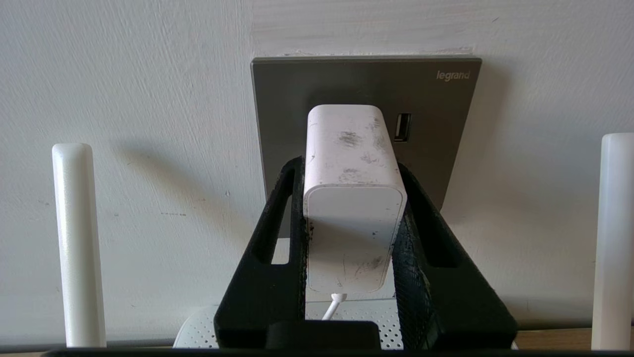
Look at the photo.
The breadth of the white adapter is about 30 millimeters.
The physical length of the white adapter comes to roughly 70 millimeters.
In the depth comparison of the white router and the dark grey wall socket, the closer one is the dark grey wall socket.
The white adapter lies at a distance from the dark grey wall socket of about 62 millimeters.
